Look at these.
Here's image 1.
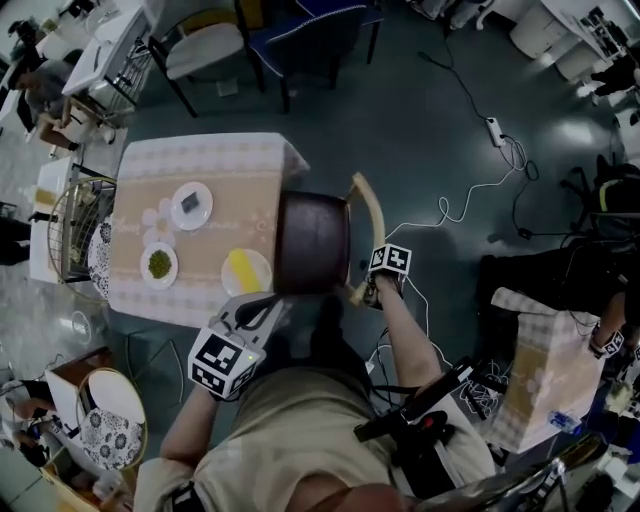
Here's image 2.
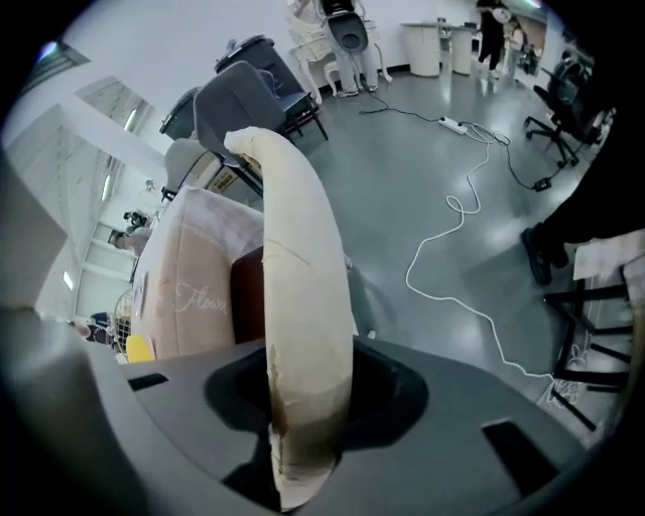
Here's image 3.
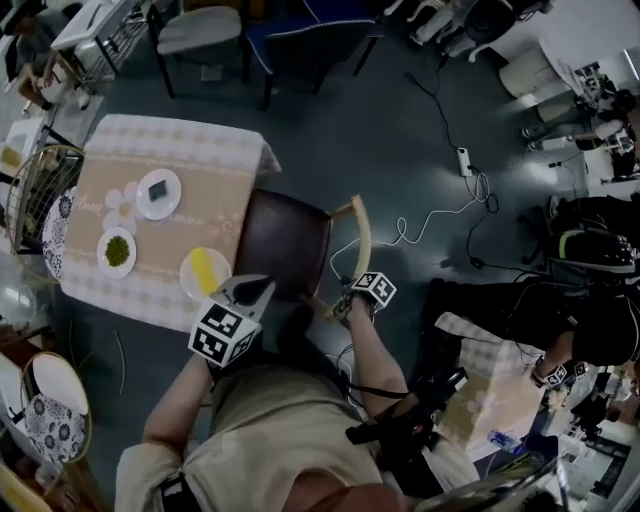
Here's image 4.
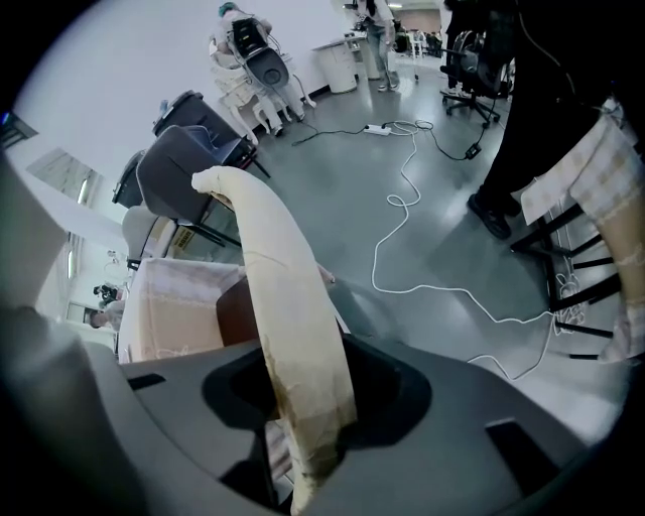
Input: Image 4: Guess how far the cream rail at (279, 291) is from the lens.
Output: The cream rail at (279, 291) lies at roughly 0.076 metres from the camera.
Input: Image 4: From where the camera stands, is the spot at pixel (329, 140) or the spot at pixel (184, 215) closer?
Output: From the camera's viewpoint, the closer of the spot at pixel (329, 140) and the spot at pixel (184, 215) is the spot at pixel (184, 215).
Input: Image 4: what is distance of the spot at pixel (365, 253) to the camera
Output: The distance from the camera to the spot at pixel (365, 253) is 0.751 metres.
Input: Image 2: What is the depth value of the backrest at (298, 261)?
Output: The estimated depth of the backrest at (298, 261) from the camera is 0.072 metres.
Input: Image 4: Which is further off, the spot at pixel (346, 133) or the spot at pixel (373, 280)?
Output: Between the spot at pixel (346, 133) and the spot at pixel (373, 280), the one lying at greater depth is the spot at pixel (346, 133).
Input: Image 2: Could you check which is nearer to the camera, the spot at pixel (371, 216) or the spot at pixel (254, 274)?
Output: Of the spot at pixel (371, 216) and the spot at pixel (254, 274), the one in front from the camera's view is the spot at pixel (254, 274).
